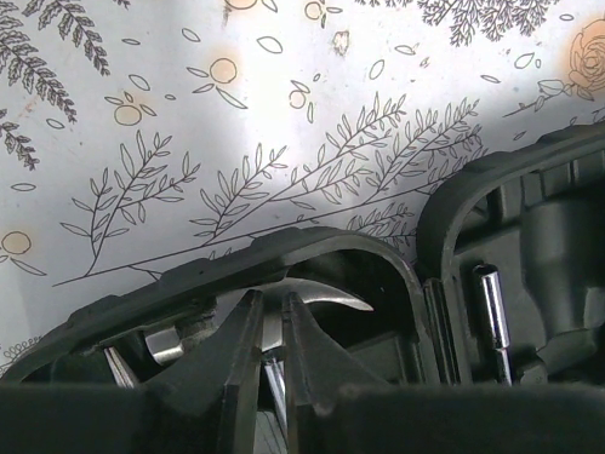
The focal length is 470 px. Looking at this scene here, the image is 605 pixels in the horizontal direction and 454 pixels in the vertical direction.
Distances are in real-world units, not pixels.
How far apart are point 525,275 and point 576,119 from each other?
0.218 feet

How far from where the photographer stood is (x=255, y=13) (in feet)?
0.50

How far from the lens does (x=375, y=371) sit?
0.17m

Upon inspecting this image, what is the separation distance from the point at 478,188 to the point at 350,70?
5.8 centimetres

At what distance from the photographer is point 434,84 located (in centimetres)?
17.4

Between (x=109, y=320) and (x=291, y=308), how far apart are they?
5.4cm

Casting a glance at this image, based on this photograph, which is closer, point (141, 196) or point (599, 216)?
point (141, 196)

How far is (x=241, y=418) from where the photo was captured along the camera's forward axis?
0.07 meters

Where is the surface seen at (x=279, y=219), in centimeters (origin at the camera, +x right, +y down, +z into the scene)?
(-0.8, -0.3, 17.1)

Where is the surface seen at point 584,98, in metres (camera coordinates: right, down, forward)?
(0.113, -0.051, 0.193)

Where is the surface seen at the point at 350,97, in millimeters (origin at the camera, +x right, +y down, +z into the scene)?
(17, -45, 167)

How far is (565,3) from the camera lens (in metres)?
0.18

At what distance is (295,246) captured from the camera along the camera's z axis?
0.14 m

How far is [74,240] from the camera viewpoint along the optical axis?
0.15 metres

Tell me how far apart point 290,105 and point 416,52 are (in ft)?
0.16

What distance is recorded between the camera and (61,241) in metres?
0.15

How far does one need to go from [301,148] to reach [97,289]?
0.09 m

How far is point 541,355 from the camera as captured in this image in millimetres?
209

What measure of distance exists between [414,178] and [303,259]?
0.07 metres

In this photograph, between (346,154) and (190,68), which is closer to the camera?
(190,68)
